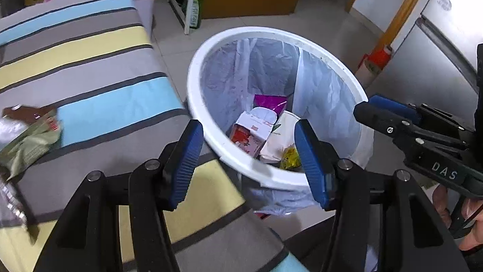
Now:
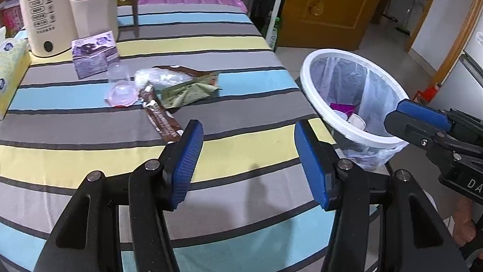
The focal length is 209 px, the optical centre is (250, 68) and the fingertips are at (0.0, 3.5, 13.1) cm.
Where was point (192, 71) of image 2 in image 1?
[32, 111]
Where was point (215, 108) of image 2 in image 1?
[56, 167]
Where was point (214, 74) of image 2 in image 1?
[51, 113]
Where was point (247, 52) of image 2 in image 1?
[111, 57]
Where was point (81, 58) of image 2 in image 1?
out of view
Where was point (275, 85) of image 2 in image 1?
[141, 110]
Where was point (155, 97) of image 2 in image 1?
out of view
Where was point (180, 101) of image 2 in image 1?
[19, 165]
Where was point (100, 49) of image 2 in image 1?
out of view
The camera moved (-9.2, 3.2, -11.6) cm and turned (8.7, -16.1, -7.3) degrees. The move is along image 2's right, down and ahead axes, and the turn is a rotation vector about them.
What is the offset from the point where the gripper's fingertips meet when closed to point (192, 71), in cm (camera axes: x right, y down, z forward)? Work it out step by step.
Match in image 1: (32, 111)
Lens distortion: too large to triangulate
Depth ≈ 26.8 cm
Right of the camera ≈ -7.6 cm
Down from the camera ≈ 0.4 cm
From the fingertips = (right, down, depth) - fingertips = (-7.6, 0.4, 26.8) - (0.0, 3.5, 13.1) = (-7.6, -3.1, 13.7) cm
Would closing now pinch that exact spot? no
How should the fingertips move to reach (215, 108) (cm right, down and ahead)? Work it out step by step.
Match in image 1: (56, 167)
Lens distortion: too large to triangulate
Depth ≈ 24.4 cm
Right of the camera = (x - centre x) · depth / focal length = (215 - 250) · 24.4 / 209 = -4.1 cm
Down from the camera = (y - centre y) · depth / focal length = (108 - 68) · 24.4 / 209 = 4.7 cm
From the fingertips = (right, down, depth) - fingertips = (-4.1, 4.7, 24.4) - (0.0, 3.5, 13.1) = (-4.1, 1.2, 11.3) cm
Would closing now pinch that exact spot? no
